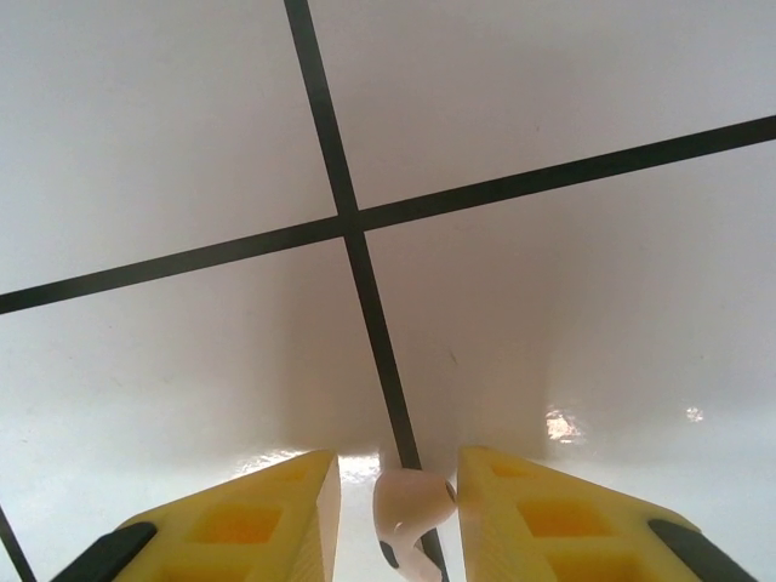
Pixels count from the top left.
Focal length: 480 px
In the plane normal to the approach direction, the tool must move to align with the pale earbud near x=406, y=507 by 2 millimeters right and 6 millimeters down.
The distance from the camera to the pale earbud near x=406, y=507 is 93 millimeters.
